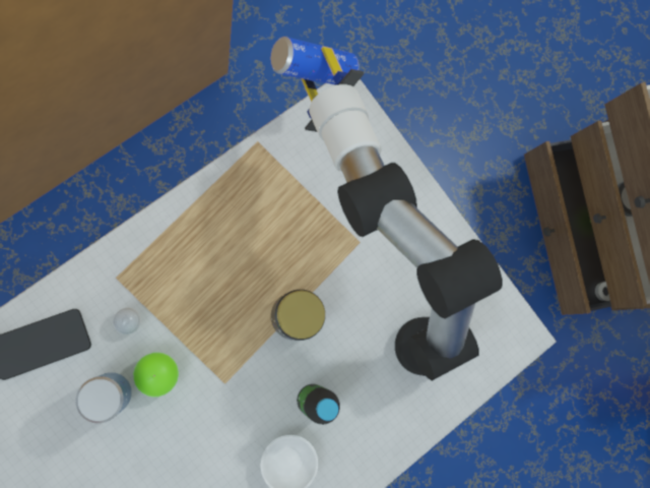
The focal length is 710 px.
Input: Going by depth from the camera, is the can near (308, 60) the nearer one relative to the surface at (330, 187)? Write 1 for yes and 0 for no.
Output: 1
Input: Less than 17 inches from the camera: is that where the bottle near (318, 404) is? Write 1 for yes and 0 for no.
Output: 0
Input: Depth to the bowl near (289, 463), please. [inches]
Output: Roughly 45.9 inches.
